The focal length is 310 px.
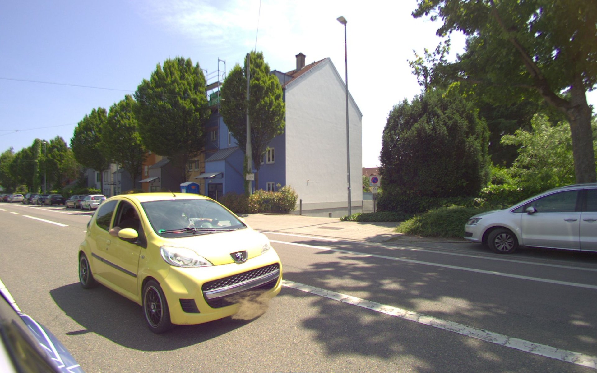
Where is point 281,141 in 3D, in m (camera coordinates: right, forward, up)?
(-0.97, 24.06, 3.34)

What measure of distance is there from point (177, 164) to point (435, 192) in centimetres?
2240

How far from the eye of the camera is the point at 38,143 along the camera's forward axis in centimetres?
6013

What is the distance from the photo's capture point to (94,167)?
141 feet

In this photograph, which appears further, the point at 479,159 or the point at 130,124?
the point at 130,124

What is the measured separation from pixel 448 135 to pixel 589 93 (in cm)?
529

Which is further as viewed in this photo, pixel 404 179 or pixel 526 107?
pixel 526 107

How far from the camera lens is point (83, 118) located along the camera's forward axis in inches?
1659

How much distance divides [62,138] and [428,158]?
6350cm

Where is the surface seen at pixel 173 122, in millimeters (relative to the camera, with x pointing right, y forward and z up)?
(-10048, 26021, 5109)

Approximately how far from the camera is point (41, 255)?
7.25 m

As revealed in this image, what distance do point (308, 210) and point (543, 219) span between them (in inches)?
748

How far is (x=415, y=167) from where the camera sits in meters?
15.1

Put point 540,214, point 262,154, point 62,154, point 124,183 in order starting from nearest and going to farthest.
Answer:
point 540,214
point 262,154
point 124,183
point 62,154

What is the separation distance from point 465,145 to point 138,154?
33.0 metres

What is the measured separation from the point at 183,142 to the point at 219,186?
496cm

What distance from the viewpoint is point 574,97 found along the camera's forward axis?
9.34 metres

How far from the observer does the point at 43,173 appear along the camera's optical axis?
53.0m

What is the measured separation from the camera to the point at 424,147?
1428cm

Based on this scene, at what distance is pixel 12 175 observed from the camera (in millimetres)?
63086

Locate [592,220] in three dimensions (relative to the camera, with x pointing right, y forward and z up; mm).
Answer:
(6345, 6589, -718)

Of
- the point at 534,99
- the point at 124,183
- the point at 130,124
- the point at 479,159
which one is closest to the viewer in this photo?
the point at 534,99

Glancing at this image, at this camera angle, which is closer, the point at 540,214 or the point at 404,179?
the point at 540,214
